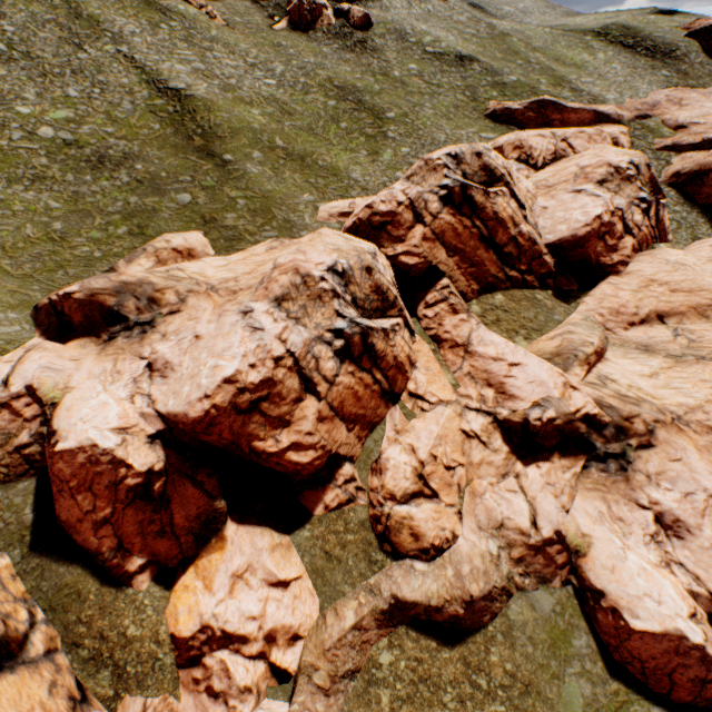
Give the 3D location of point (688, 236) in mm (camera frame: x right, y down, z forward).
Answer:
(32765, -11800, 35125)

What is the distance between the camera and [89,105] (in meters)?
32.9

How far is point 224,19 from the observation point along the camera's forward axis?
160 feet

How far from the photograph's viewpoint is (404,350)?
22.3 m

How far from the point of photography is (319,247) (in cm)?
2166

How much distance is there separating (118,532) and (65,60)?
45.4 metres

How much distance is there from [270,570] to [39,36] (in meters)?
53.7

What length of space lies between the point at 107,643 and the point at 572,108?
6317 centimetres

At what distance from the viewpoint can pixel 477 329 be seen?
24922 mm

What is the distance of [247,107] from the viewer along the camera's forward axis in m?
37.5

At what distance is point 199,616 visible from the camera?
14555 millimetres

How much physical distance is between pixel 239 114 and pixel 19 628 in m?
41.5

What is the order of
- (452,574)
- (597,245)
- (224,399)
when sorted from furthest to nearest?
(597,245) > (452,574) > (224,399)

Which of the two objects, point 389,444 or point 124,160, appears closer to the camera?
point 389,444

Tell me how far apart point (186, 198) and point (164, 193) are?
6.24 feet

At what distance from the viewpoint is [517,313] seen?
27156 millimetres

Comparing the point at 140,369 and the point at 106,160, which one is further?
the point at 106,160

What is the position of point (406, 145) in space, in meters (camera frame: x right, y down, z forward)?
(5.55, -23.11, 39.03)

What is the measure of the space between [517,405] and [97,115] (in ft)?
141

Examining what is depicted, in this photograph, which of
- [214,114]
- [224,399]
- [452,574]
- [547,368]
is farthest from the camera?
[214,114]

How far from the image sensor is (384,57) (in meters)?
49.9

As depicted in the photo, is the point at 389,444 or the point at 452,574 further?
the point at 389,444

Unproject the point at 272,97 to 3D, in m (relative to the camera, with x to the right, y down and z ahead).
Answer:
(-9.57, -29.47, 40.56)
